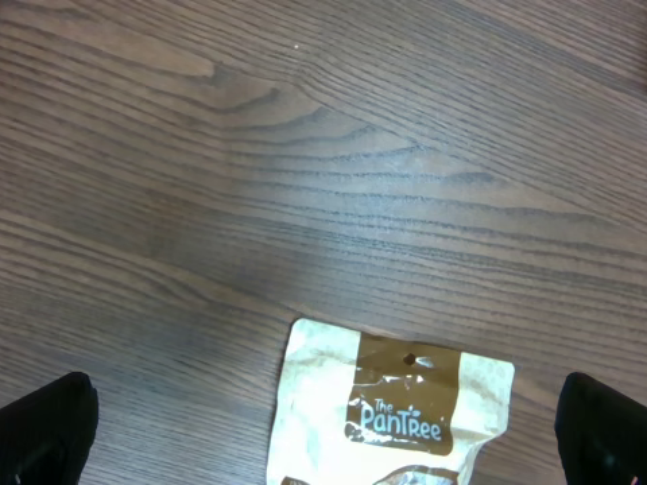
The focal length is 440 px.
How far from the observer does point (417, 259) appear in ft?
0.926

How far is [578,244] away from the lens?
29.5 cm

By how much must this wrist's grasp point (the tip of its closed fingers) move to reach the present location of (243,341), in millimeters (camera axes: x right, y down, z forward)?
(-49, 28, 178)

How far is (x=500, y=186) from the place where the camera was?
0.284 m

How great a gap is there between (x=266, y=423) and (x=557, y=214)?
0.772 feet

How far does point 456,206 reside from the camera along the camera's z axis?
0.282 m

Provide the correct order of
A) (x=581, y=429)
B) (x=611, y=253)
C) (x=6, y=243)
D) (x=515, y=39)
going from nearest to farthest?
(x=581, y=429), (x=6, y=243), (x=515, y=39), (x=611, y=253)

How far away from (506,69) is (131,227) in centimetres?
25.2

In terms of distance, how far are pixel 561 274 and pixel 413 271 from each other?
10.4cm

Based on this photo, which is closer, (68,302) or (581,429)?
(581,429)

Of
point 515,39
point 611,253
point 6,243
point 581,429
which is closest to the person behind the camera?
point 581,429

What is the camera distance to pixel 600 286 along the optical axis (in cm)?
30.0

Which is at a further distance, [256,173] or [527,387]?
[527,387]

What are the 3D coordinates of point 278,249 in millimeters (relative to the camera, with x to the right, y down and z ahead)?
(-28, 5, 271)

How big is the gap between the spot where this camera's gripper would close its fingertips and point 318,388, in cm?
19.6

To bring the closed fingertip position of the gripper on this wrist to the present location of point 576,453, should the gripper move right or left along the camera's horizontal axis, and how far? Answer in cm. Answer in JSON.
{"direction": "right", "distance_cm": 5.0}

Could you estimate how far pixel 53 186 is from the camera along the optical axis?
9.88 inches

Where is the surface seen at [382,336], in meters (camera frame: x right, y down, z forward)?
(0.038, 0.061, 0.284)

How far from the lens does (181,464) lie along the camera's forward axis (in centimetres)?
27.6

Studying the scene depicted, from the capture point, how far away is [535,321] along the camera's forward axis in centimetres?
29.6

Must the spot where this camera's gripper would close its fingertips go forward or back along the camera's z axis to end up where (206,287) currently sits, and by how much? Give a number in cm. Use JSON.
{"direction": "forward", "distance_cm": 17.2}

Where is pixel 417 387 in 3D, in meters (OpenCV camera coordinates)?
(0.062, 0.096, 0.290)

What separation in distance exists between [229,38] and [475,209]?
0.184 meters

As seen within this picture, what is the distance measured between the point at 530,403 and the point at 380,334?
119mm

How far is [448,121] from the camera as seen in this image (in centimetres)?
27.6

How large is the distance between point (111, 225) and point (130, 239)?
0.013m
